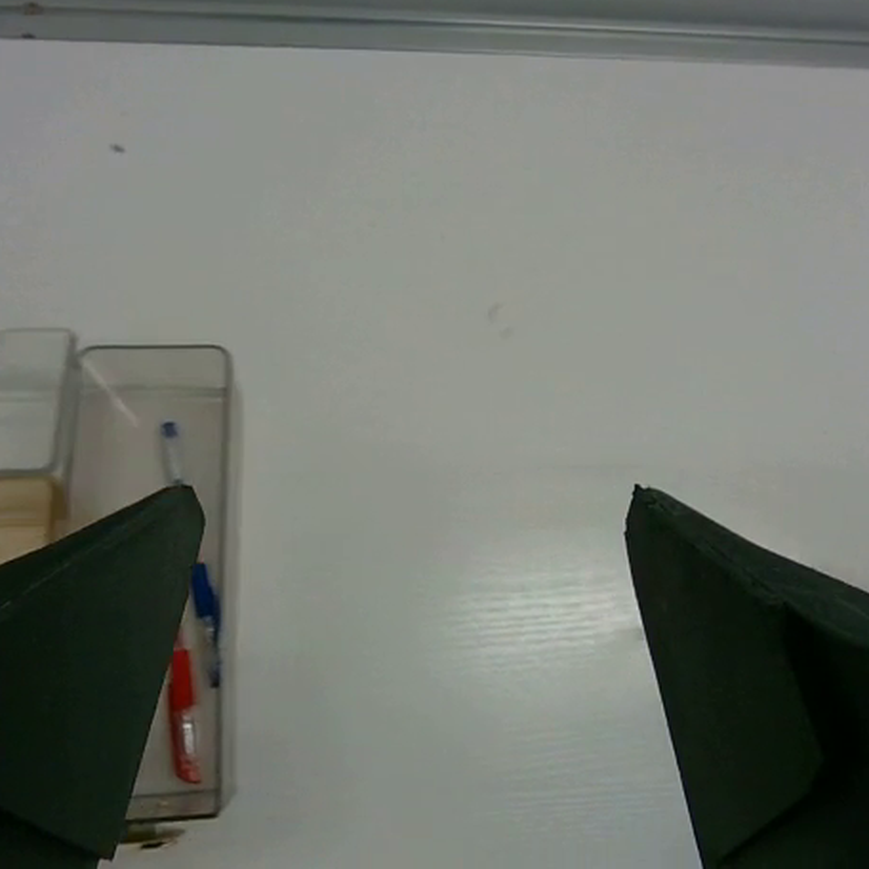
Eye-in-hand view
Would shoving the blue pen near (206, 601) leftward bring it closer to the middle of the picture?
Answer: no
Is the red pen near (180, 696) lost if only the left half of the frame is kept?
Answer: no
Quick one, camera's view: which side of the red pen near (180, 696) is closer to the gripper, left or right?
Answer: right
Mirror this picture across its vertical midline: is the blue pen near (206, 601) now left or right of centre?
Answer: right
